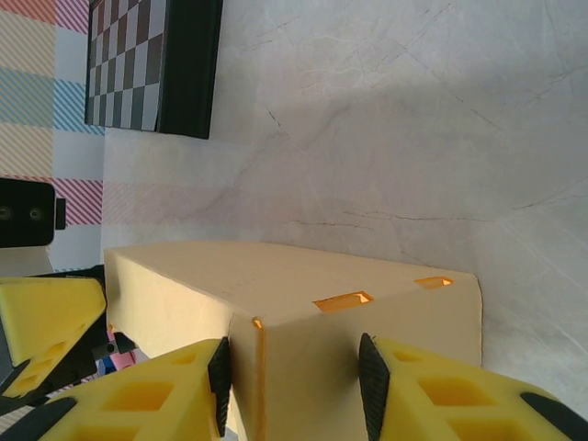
[request] Within 3 centimetres, is the end effector aimed at the paper box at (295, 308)? Reply YES or NO.
[reply] YES
